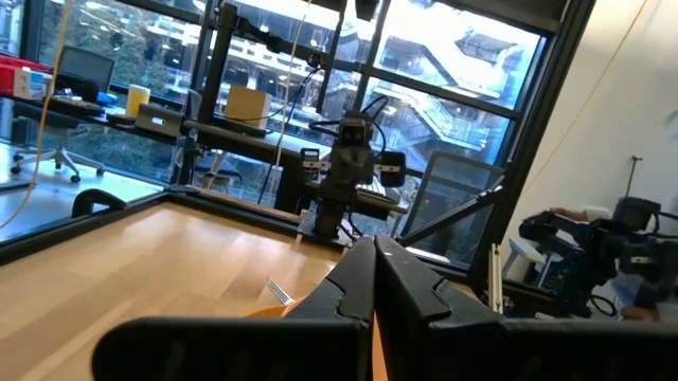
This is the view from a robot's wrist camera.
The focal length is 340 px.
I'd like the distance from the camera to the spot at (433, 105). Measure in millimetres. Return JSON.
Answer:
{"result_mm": 3174}
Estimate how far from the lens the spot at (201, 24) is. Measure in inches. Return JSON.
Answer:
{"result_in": 121.3}
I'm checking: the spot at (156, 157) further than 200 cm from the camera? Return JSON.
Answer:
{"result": true}
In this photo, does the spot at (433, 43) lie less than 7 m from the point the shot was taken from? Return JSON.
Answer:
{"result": true}
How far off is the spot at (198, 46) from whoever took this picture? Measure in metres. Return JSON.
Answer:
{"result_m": 3.132}
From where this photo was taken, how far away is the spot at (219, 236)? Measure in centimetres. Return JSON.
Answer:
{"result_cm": 66.9}
